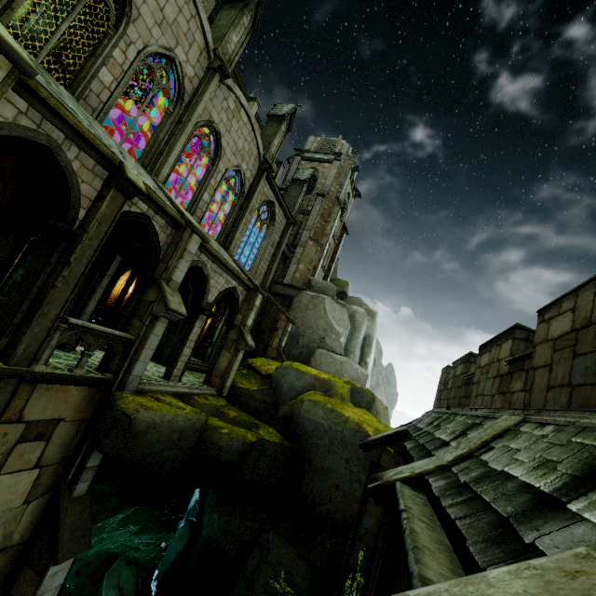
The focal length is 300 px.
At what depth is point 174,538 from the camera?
13672 millimetres

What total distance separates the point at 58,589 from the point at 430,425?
37.1 ft

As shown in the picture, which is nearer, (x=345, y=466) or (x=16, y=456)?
(x=16, y=456)

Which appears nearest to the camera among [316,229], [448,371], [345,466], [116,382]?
[116,382]

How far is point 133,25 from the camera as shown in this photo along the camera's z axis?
391 inches

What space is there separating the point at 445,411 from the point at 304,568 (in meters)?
6.77

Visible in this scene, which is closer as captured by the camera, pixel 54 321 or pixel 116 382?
pixel 54 321

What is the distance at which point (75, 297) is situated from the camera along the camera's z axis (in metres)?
10.3

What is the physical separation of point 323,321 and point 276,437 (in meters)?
11.1

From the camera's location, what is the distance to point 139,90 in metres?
23.0

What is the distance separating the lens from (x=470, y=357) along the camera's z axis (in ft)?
32.1

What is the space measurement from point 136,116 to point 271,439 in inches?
527

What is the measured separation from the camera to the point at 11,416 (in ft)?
22.3

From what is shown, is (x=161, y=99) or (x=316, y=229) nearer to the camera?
(x=161, y=99)

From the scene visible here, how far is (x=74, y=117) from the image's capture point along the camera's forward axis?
650 cm

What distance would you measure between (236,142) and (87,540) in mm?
17169

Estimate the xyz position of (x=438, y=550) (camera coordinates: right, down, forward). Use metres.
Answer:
(1.18, 2.13, 2.51)

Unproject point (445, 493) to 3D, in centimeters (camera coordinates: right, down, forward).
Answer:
(171, 226, 346)

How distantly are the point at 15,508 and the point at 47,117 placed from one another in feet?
30.4

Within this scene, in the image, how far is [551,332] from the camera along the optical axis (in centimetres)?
480

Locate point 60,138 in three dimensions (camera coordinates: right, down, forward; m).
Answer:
(-5.25, -3.54, 6.60)

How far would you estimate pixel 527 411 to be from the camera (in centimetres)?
479

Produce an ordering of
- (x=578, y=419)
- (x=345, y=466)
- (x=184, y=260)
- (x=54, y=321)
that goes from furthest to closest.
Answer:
(x=345, y=466)
(x=184, y=260)
(x=54, y=321)
(x=578, y=419)
